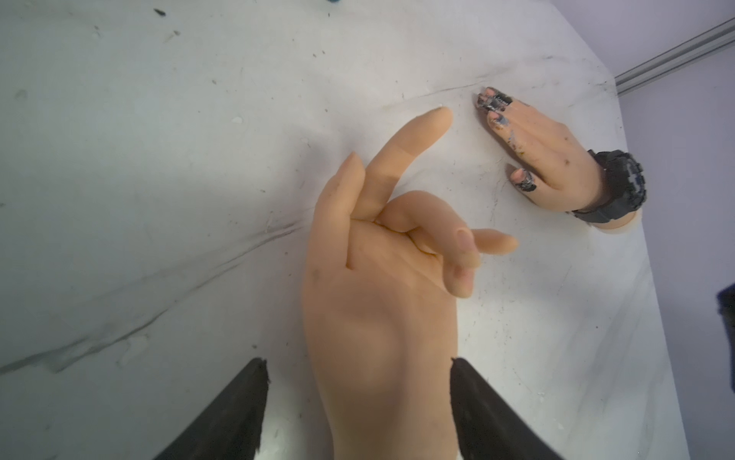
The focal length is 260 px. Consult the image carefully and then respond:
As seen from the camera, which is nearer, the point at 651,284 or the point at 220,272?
the point at 220,272

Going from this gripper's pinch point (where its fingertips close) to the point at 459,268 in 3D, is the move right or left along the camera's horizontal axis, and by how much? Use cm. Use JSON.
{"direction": "right", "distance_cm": 3.4}

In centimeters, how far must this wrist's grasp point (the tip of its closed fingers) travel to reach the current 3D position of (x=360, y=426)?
1.9

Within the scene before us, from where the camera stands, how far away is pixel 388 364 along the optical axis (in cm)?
10.1

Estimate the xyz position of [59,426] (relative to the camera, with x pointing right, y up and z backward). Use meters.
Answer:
(-0.097, -0.060, -0.082)

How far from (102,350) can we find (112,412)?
0.020 m

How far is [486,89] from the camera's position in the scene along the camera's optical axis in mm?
255

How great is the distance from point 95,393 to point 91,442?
0.047ft

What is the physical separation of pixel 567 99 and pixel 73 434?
54.4cm

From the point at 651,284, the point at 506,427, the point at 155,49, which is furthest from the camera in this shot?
the point at 651,284

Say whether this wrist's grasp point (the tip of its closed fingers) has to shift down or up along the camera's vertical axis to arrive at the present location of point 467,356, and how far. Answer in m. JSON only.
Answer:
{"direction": "down", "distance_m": 0.035}

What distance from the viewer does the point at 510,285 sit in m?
0.223

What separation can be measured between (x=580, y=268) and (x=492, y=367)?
202 mm

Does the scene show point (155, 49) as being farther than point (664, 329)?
No

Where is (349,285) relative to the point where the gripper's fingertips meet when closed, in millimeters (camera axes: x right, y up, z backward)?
(-5, 28, -9)

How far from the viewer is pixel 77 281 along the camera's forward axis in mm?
89

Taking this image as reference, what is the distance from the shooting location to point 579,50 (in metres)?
0.441

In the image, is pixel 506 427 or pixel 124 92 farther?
pixel 124 92

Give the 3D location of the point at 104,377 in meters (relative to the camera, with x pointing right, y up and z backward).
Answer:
(-0.089, -0.049, -0.089)

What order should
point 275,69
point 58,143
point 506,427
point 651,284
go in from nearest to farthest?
point 506,427, point 58,143, point 275,69, point 651,284

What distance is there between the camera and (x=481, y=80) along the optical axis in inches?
10.02

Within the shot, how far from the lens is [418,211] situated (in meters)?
0.115

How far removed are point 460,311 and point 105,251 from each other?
19.4cm

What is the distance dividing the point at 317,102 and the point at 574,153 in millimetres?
247

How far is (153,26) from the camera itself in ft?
0.372

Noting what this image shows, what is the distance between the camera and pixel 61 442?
8.2 centimetres

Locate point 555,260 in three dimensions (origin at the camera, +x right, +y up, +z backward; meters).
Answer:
(0.206, -0.033, -0.274)
